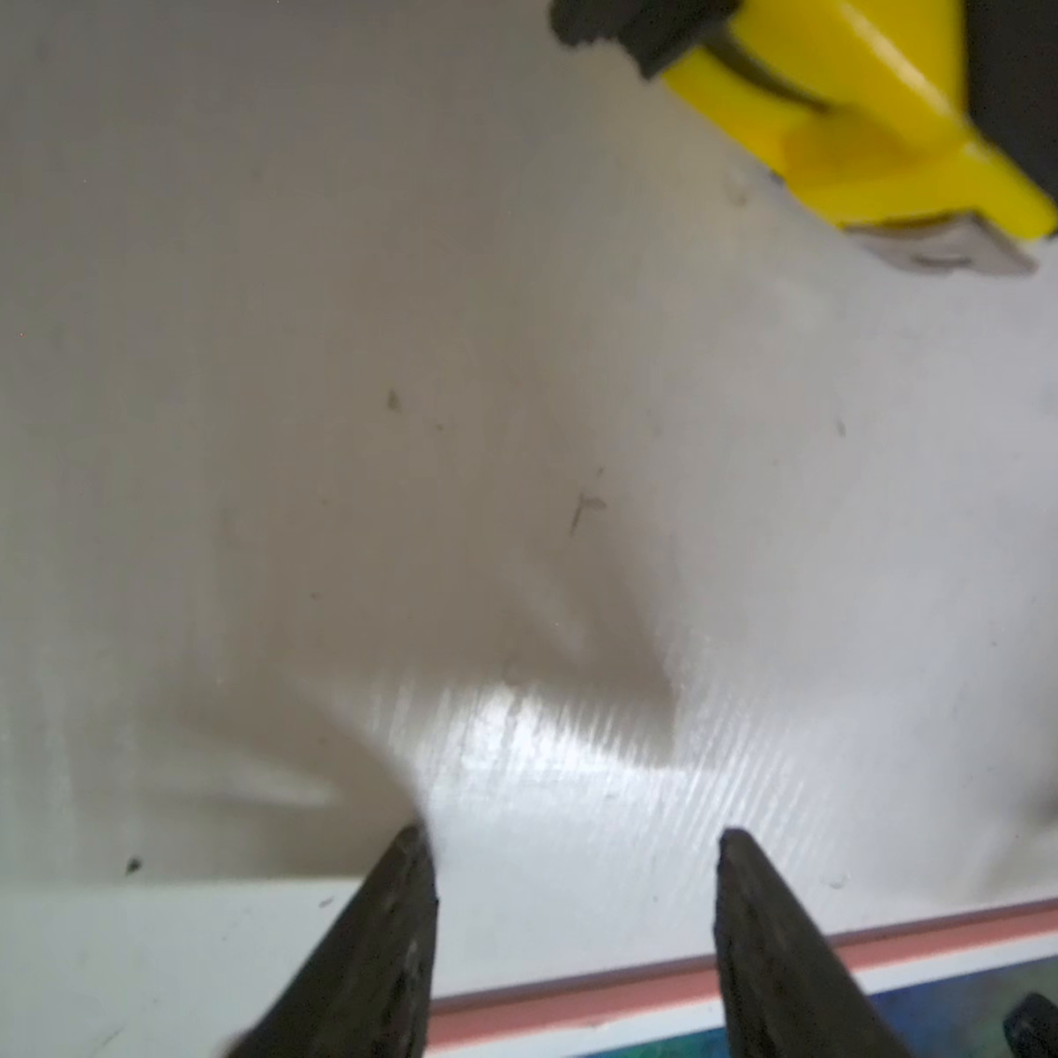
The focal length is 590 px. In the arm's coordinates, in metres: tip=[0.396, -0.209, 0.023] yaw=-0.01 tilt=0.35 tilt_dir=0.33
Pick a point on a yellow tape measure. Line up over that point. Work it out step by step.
Yellow tape measure: at (876, 137)
Going straight down, the gripper lands at: (560, 816)
Error right in the image ≈ 0.025 m
Error up in the image ≈ 0.093 m
Image right, in the arm's axes = (cos(yaw), sin(yaw)) = (cos(-0.01), sin(-0.01)) = (1.000, -0.010)
Image up, in the arm's axes = (-sin(yaw), cos(yaw)) = (0.010, 1.000)
Move = error right × image right + error up × image up = 0.025 × (1.000, -0.010) + 0.093 × (0.010, 1.000) = (0.026, 0.093) m
Goal = tip + move = (0.396, -0.209) + (0.026, 0.093) = (0.422, -0.116) m
Length of the move = √(0.026² + 0.093²) = 0.097 m
Lined up before moving (within 0.02 m)? 0.097 ≥ 0.02, so no
